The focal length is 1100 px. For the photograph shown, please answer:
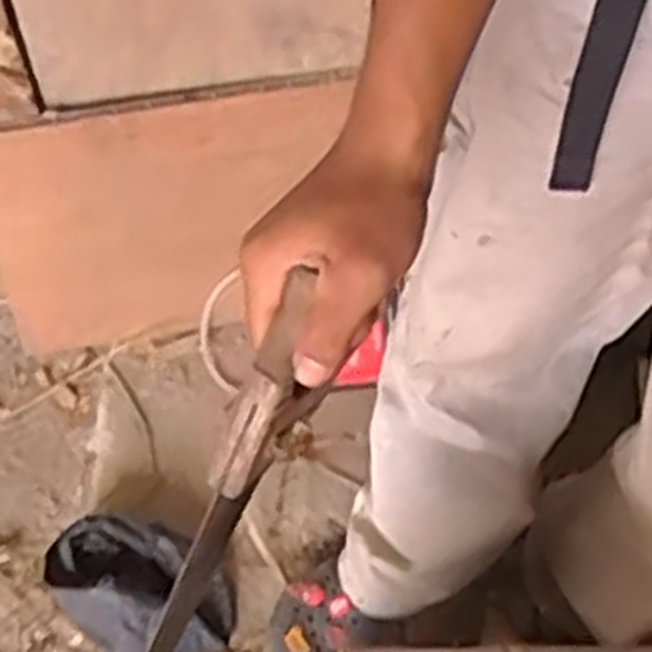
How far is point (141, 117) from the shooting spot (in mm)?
1253

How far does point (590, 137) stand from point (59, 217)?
30.09 inches

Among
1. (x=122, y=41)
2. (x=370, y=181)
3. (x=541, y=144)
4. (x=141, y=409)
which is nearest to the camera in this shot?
(x=370, y=181)

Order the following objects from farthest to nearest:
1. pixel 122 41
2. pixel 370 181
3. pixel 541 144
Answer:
pixel 122 41
pixel 541 144
pixel 370 181

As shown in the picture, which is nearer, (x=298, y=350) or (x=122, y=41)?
(x=298, y=350)

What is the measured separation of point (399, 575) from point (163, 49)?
61.6cm

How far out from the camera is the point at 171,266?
4.398 feet

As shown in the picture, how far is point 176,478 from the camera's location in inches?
50.02

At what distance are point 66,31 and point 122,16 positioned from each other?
6.4 centimetres

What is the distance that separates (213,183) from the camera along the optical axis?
1.276 m

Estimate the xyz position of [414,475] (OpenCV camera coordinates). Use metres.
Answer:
(0.083, 0.141, 1.035)

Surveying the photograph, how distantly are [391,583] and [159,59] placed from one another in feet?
2.029

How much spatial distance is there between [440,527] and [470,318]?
316mm

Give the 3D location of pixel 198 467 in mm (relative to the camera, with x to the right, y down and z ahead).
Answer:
(-149, 165, 1280)

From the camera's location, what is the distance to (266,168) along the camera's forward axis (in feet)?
4.186

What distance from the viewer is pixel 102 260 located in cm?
131.7

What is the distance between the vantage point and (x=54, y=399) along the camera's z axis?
1379 mm

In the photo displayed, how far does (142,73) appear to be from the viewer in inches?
48.67

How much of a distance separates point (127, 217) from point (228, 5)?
27.1 cm

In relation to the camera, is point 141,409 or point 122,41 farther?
point 141,409

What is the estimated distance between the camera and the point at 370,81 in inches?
19.03

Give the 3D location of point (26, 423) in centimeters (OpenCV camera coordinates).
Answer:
(-37.5, 12.2, 136.8)

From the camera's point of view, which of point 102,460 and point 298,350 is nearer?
point 298,350
